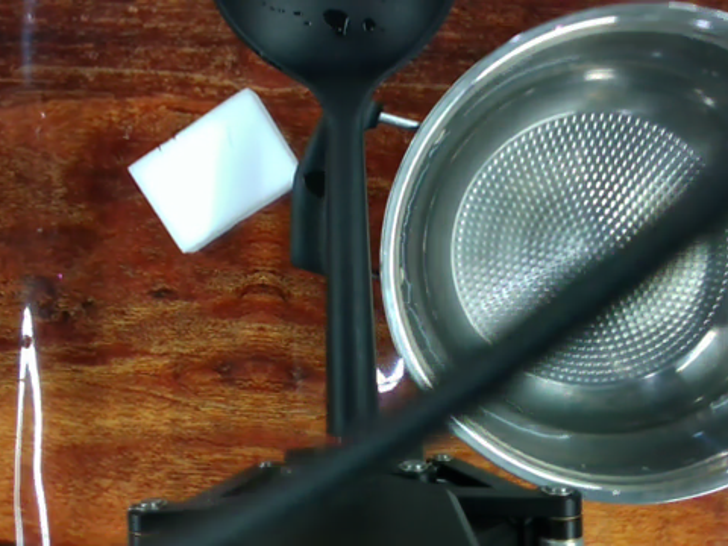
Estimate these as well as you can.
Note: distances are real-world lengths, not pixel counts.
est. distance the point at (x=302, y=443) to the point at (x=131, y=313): 16.1 centimeters.
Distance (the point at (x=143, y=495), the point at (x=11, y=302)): 17.7 centimeters.
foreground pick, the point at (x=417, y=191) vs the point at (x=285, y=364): The point at (x=417, y=191).
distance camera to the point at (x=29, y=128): 50.4 centimeters.
